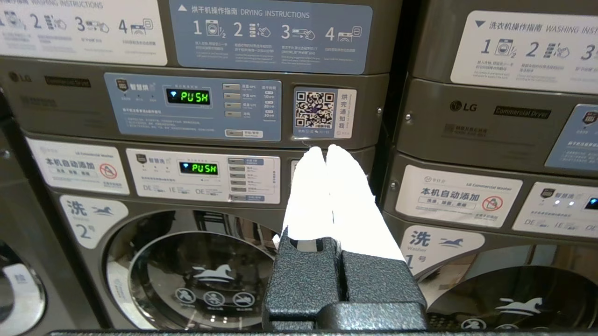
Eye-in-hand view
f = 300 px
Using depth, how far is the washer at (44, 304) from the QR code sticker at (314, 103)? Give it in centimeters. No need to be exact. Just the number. 92
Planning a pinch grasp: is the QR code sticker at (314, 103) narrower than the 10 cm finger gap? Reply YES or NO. YES.
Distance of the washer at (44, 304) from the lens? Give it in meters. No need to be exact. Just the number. 0.82
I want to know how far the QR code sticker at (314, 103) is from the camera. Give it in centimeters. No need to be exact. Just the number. 49
